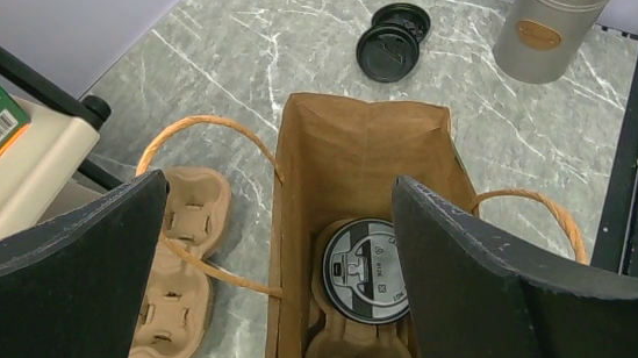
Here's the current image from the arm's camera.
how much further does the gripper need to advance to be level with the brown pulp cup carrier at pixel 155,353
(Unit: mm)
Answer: 27 millimeters.
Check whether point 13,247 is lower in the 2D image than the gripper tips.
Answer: Yes.
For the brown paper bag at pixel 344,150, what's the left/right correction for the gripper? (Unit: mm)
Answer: 44 millimeters to the right.
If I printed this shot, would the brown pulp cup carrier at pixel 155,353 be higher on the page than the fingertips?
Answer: No.
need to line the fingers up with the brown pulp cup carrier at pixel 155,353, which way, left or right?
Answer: Left.
